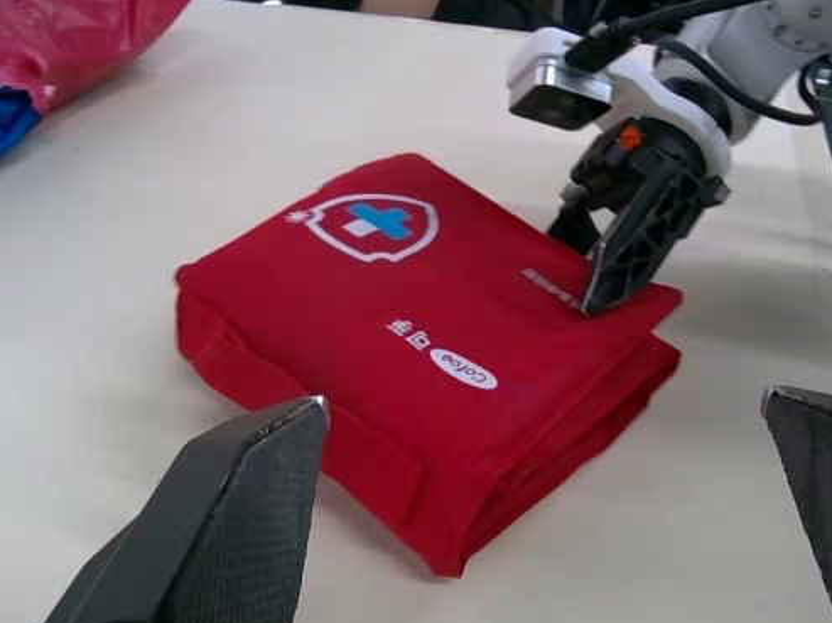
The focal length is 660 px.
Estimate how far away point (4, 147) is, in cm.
41.8
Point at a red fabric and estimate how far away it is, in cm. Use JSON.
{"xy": [456, 433], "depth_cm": 22.5}
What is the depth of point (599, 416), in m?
0.26
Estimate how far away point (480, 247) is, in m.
0.30
